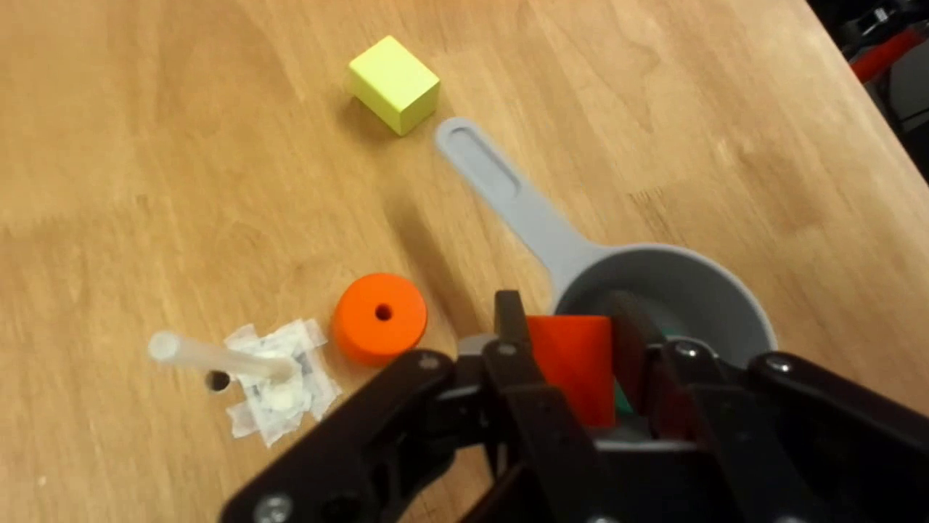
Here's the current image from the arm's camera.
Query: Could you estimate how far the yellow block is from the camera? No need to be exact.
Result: 25 cm
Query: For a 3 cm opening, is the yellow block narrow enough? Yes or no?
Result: no
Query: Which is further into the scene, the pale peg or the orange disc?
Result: the orange disc
